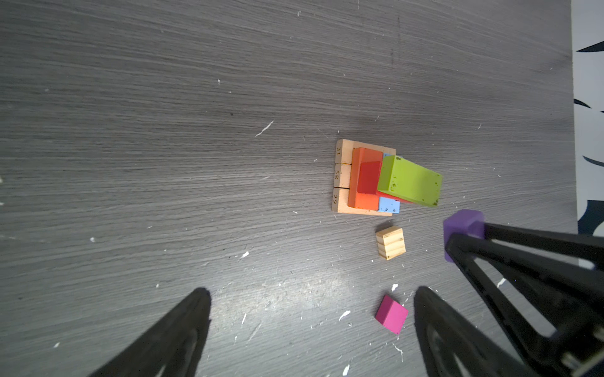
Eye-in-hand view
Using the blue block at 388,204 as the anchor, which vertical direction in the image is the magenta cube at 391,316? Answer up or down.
down
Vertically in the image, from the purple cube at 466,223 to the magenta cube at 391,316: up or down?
down
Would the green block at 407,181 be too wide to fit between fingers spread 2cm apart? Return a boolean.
True
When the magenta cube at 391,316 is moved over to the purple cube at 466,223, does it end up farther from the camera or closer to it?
closer
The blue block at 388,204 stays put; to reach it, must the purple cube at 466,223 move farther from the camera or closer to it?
farther
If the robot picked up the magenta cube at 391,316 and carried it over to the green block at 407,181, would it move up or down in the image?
up
